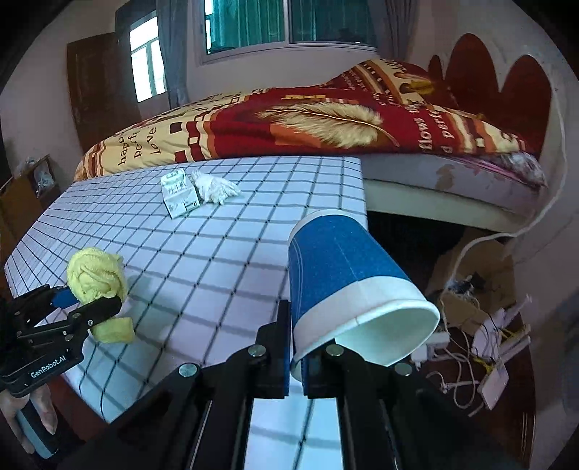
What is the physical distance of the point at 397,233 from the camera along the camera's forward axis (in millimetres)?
900

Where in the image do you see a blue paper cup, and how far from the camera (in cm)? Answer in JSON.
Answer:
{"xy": [344, 274], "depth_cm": 9.1}

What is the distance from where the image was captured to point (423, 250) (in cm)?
82.0

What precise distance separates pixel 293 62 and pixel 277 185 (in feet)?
5.81

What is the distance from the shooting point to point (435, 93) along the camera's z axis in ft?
2.58

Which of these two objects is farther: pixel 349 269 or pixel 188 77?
pixel 188 77

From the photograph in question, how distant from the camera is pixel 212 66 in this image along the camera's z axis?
1.43 meters

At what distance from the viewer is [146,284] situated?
22.2cm

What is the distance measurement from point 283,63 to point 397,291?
2.05 metres

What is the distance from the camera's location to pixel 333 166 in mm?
413

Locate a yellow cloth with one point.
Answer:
[96,276]

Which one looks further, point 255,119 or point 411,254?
point 411,254

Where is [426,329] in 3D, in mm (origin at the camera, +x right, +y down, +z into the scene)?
(72, 43, 98)

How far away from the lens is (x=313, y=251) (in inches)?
4.39

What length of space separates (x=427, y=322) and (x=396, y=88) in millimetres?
1286

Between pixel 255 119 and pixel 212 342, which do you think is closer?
pixel 212 342

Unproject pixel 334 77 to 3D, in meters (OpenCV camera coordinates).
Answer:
(0.318, -1.289, 1.281)

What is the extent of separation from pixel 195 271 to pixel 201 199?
0.15 m

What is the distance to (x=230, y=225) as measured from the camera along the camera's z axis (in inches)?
11.50
